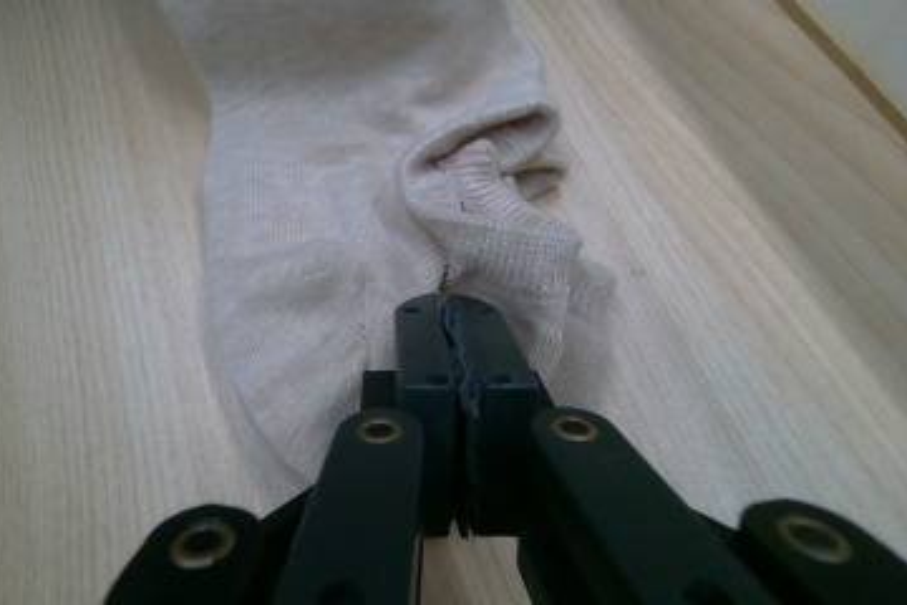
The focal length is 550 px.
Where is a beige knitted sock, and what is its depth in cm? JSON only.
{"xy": [381, 165], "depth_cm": 12.0}
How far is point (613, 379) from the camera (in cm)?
10.6
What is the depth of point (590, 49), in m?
0.149
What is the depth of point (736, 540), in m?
0.055
